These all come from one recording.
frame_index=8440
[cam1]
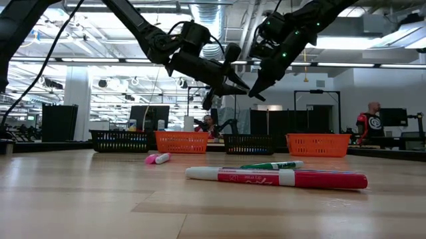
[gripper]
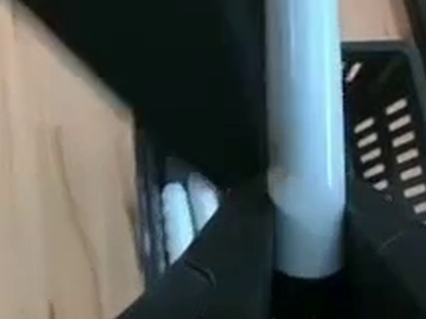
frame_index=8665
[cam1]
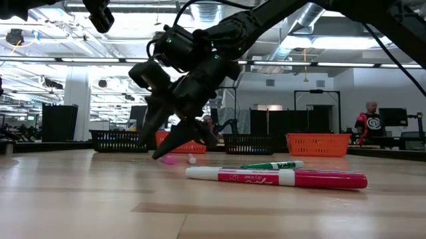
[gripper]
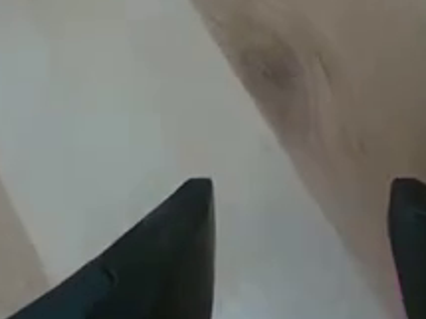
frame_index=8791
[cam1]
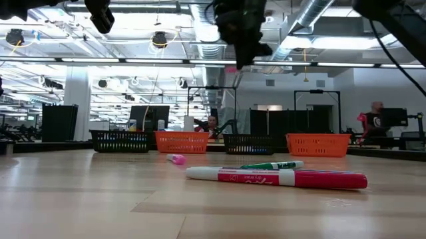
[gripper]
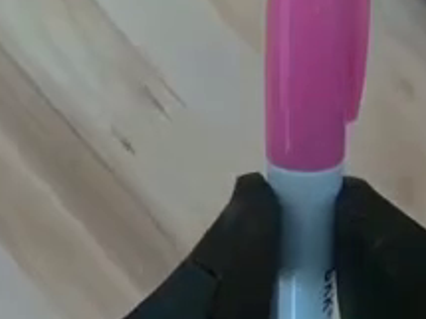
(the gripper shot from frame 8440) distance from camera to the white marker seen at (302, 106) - 9.1 centimetres
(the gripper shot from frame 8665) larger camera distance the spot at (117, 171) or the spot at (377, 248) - the spot at (117, 171)
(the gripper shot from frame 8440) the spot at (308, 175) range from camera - 9.1 centimetres
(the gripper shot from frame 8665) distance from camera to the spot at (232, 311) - 14.2 centimetres
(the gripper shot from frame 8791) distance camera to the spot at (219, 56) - 31.4 centimetres
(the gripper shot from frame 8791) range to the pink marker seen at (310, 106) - 9.3 centimetres
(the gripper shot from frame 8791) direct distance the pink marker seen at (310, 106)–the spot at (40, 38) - 26.0 centimetres
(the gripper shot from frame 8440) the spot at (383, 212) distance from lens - 9.1 centimetres
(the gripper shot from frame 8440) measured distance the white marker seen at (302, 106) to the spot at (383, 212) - 1.9 centimetres
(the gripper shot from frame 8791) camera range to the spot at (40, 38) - 32.6 centimetres
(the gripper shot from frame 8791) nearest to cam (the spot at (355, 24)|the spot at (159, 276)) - the spot at (355, 24)
